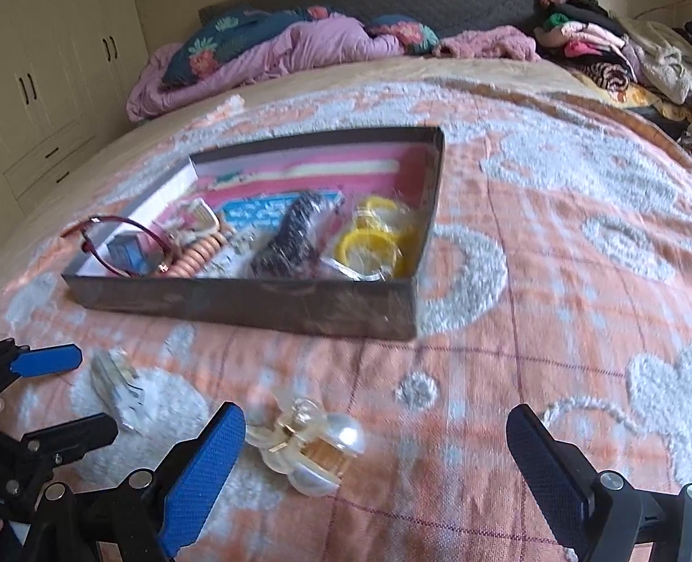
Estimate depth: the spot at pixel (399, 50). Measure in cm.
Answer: Roughly 122.4 cm.
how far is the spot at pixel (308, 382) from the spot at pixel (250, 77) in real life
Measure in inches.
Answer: ~61.7 in
